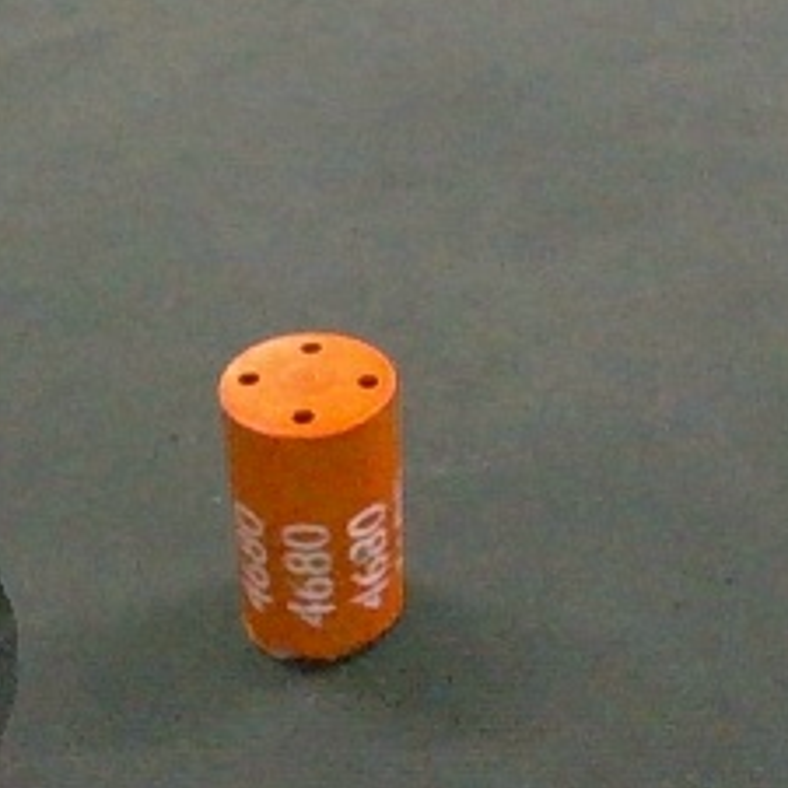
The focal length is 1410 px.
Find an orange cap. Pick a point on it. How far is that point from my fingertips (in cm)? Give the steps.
Where the fingertips would meet: at (578, 559), depth ≈ 10.1 cm
Orange cap: at (313, 436), depth ≈ 33.8 cm
Ahead = object depth − fingertip depth = 33.8 − 10.1 = 23.7 cm
Right of the fingertips ≈ -4.3 cm
Down from the fingertips ≈ 2.4 cm
Total distance = √(ahead² + right² + down²) = √(23.7² + (-4.3)² + 2.4²) = 24.2 cm
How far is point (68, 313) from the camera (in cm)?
53.8
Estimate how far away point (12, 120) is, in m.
0.704
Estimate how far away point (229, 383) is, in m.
0.355
